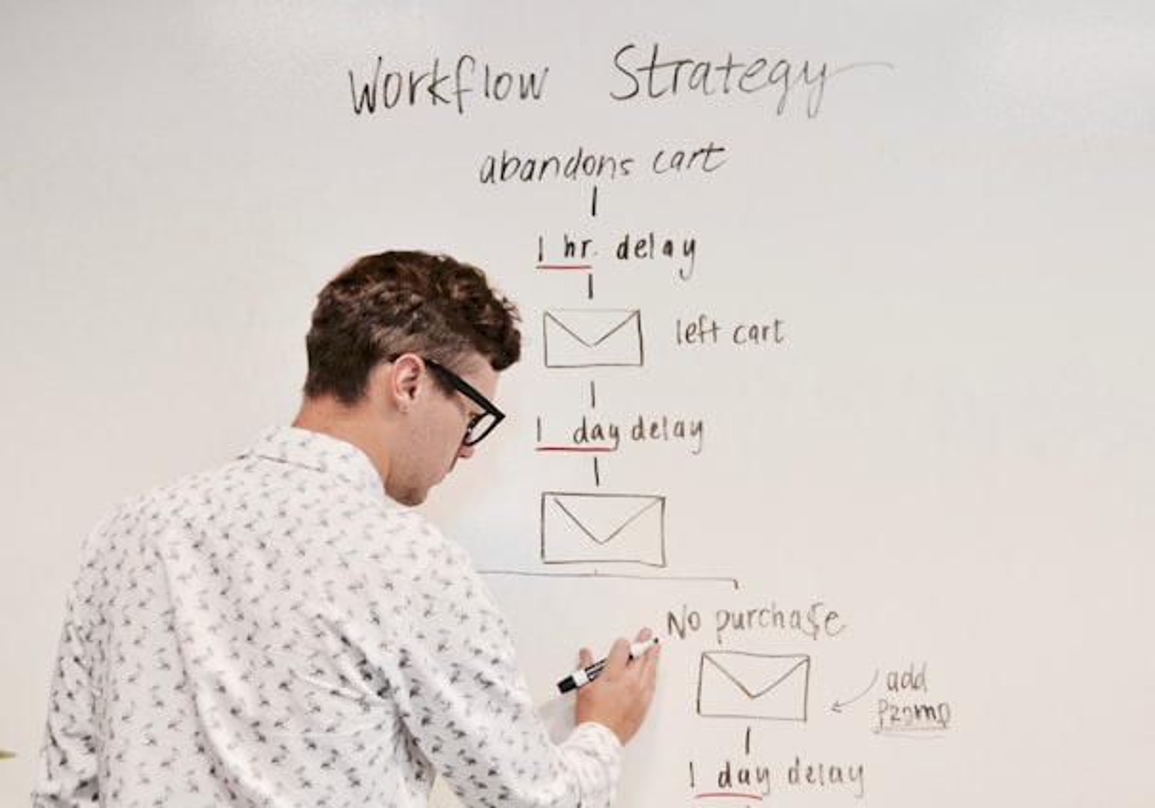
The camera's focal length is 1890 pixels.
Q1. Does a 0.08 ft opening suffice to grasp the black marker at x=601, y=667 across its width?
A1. yes

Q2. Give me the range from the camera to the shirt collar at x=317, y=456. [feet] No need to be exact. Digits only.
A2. 5

